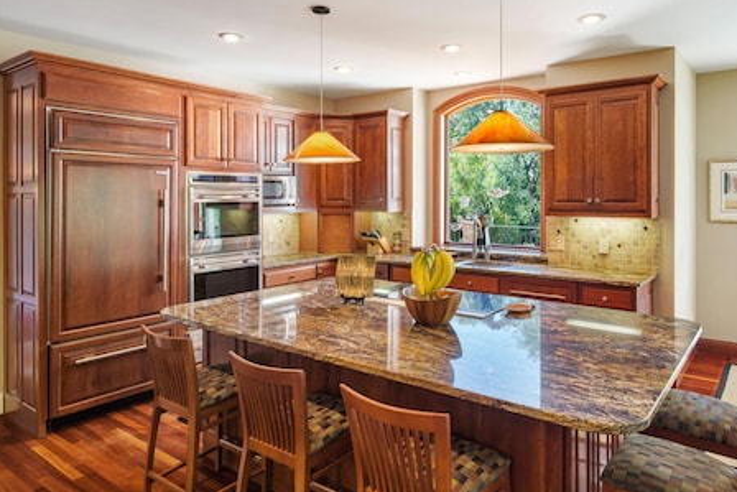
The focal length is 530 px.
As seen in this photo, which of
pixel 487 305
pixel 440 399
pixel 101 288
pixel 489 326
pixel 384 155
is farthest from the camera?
pixel 384 155

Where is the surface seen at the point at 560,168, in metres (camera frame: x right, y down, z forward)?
(1.63, -0.66, 4.42)

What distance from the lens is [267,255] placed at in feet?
18.8

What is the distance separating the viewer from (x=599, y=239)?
4566 millimetres

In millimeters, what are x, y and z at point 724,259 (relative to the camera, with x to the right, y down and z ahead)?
(3341, 121, 4852)

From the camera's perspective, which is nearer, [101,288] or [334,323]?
[334,323]

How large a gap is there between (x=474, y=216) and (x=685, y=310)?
2.07 meters

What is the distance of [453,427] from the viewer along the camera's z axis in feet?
6.71

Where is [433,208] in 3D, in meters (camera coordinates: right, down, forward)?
(0.72, -0.42, 5.83)

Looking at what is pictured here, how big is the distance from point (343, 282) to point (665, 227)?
2.80 m

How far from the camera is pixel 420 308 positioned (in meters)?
2.42

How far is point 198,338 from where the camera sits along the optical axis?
432cm

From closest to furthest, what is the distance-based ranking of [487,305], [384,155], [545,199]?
[487,305] < [545,199] < [384,155]

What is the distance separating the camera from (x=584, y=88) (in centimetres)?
420

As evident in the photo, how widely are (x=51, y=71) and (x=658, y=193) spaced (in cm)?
445

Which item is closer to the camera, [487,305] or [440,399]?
[440,399]

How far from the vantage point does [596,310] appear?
2.79m

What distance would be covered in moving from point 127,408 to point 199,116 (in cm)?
224

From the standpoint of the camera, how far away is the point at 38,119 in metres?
3.40

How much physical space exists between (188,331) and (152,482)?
1.63 m

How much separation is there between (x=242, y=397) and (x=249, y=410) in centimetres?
6

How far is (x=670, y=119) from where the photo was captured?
13.5ft

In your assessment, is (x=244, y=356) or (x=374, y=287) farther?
(x=374, y=287)
